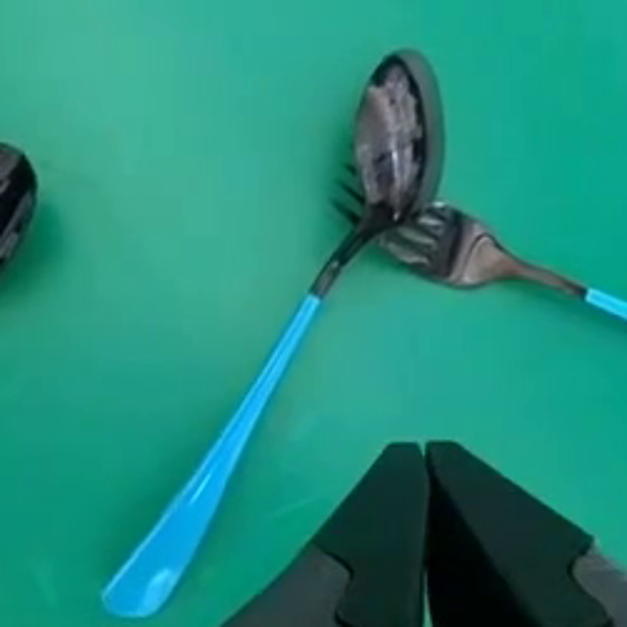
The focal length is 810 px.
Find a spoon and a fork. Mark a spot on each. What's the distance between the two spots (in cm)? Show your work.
Spoon: pixel (395, 121), depth ≈ 25.7 cm
Fork: pixel (445, 246), depth ≈ 26.7 cm
Difference across the image ≈ 4.2 cm
Depth difference = 26.7 - 25.7 = 1.0 cm
Distance = √(difference across the image² + depth difference²) = √(4.2² + 1.0²) = 4.3 cm
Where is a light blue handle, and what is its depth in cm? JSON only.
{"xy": [138, 588], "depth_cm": 24.0}
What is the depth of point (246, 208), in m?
0.263
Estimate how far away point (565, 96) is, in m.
0.290
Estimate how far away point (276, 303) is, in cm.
26.0
